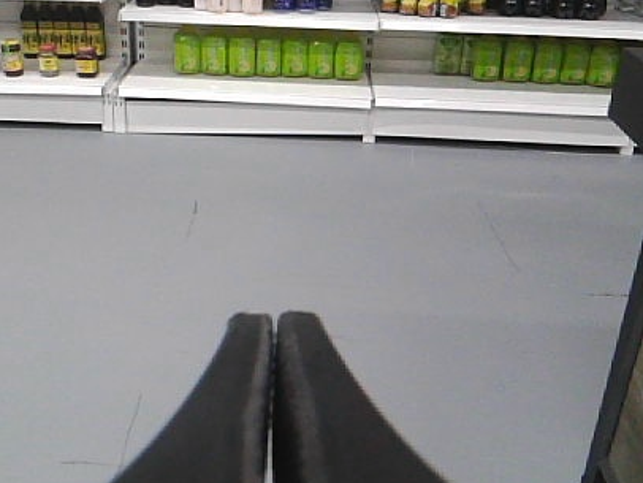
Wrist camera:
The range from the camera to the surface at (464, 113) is 276 centimeters.
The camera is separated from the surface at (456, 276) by 201 centimeters.
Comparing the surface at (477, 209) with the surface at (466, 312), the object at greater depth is the surface at (477, 209).
